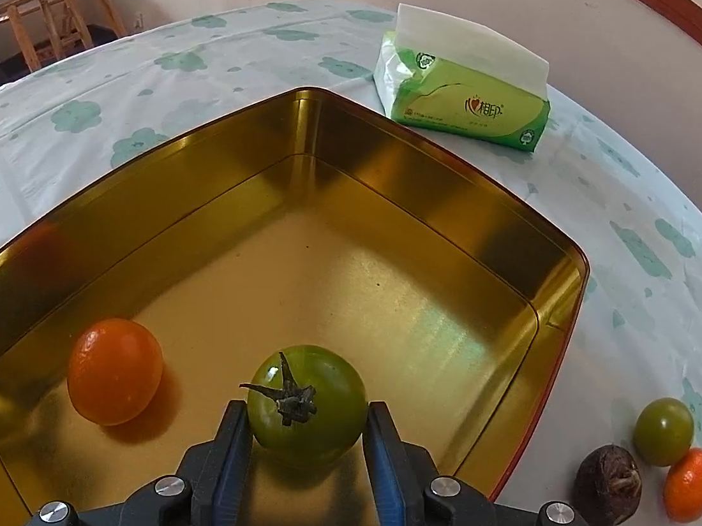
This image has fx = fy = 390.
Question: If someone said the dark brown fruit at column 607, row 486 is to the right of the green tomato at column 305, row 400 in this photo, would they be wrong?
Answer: No

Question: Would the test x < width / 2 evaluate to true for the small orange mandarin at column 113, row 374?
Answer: Yes

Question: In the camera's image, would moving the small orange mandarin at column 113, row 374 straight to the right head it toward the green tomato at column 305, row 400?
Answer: Yes

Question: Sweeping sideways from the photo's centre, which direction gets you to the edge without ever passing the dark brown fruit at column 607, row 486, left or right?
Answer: Left

